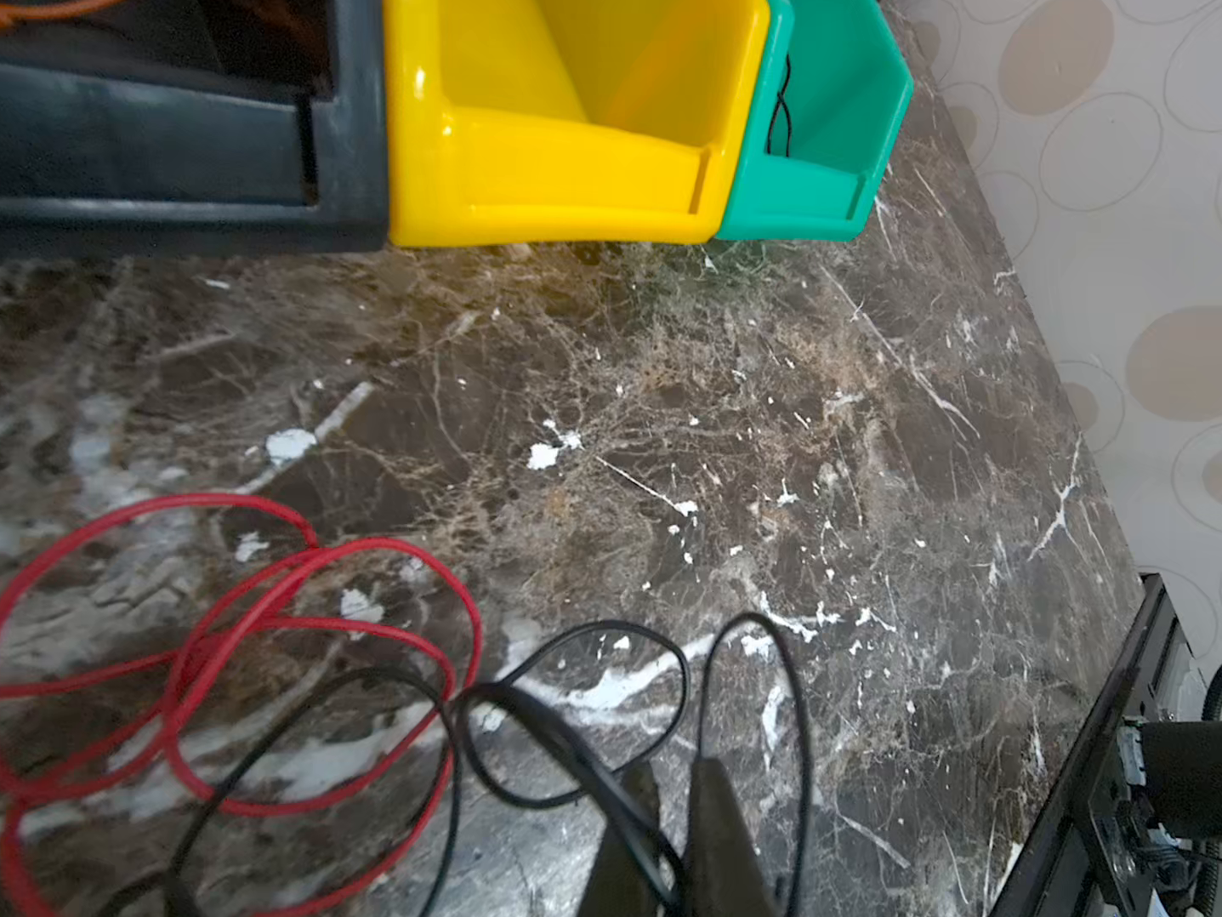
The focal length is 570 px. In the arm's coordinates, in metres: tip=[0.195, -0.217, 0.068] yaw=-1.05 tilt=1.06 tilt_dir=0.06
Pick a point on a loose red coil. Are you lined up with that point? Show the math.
Loose red coil: pixel (390, 551)
Going straight down, the gripper lands at: (504, 786)
Error right in the image: about -0.036 m
Error up in the image: about 0.048 m
Image right, in the arm's axes = (cos(yaw), sin(yaw)) = (cos(-1.05), sin(-1.05)) = (0.498, -0.867)
Image up, in the arm's axes = (-sin(yaw), cos(yaw)) = (0.867, 0.498)
Move = error right * image right + error up * image up = -0.036 * (0.498, -0.867) + 0.048 * (0.867, 0.498) = (0.024, 0.055) m
Target = tip + move = (0.195, -0.217) + (0.024, 0.055) = (0.219, -0.162) m
Length of the move = sqrt(0.024^2 + 0.055^2) = 0.060 m
Lined up (within 0.02 m)? 0.060 >= 0.02, so no
